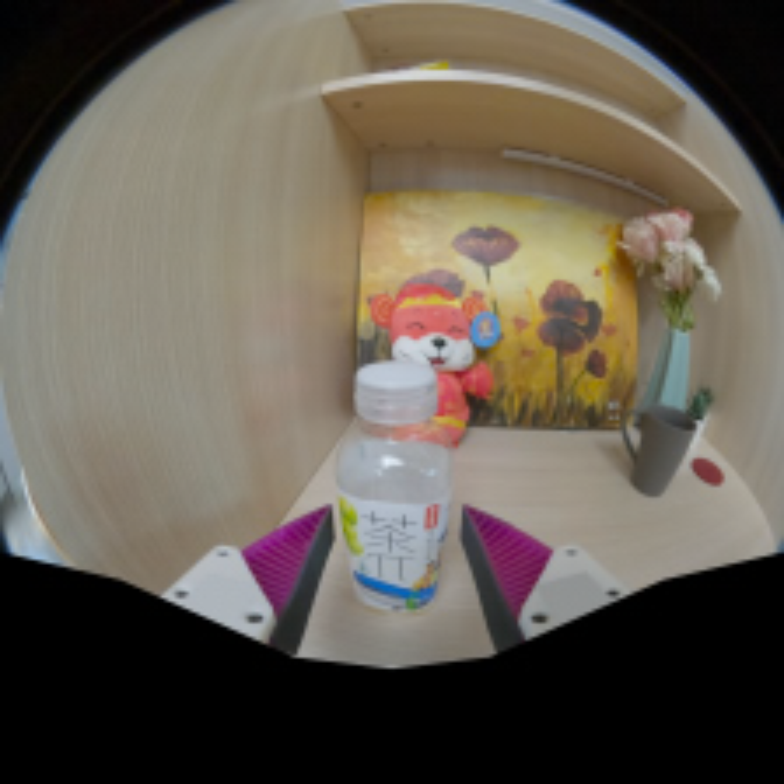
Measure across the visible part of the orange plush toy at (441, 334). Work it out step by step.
True size ~ 19.1 cm
Edges: (405, 284), (486, 398)
Apparent size = sqrt((486 - 405)**2 + (398 - 284)**2) = 140 px
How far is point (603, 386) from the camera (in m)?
0.428
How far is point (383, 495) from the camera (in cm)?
14.3
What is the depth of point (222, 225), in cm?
16.7
